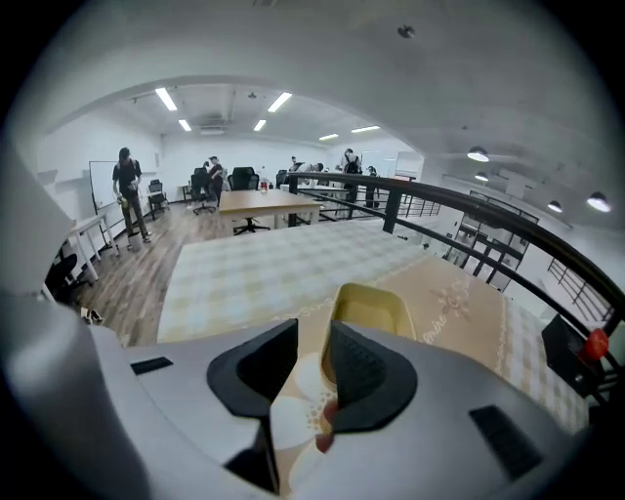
[INFO] the container near column 376, row 311 depth from viewpoint (meters): 0.245
[INFO] nearest to cam (the spot at pixel column 204, row 270|the spot at pixel column 337, row 123): spot at pixel column 204, row 270
[INFO] estimated 3D distance, the spot at pixel column 290, row 380 to the container near column 376, row 311 (meters): 0.180
